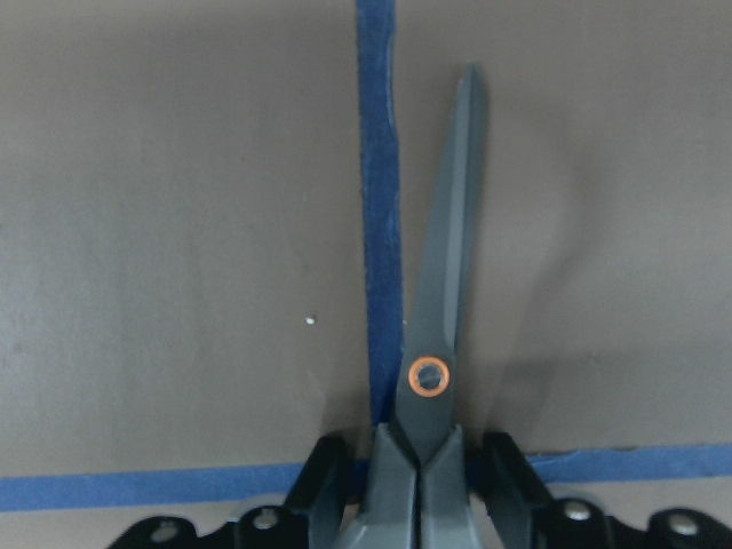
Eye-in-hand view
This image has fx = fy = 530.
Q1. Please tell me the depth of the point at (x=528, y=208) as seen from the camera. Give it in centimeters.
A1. 14.3 cm.

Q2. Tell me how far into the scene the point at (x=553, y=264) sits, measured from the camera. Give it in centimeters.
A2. 14.5 cm.

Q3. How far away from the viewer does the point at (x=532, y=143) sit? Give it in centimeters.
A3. 14.1 cm.

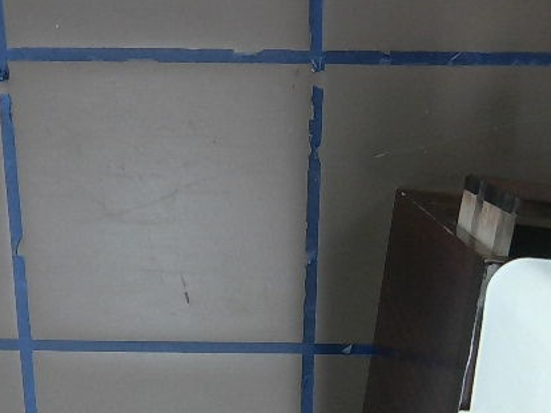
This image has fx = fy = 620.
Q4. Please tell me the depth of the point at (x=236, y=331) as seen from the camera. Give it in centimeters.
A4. 51.2 cm.

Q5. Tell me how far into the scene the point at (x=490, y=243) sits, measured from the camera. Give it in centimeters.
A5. 31.5 cm.

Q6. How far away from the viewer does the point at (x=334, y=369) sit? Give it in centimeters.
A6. 51.9 cm.

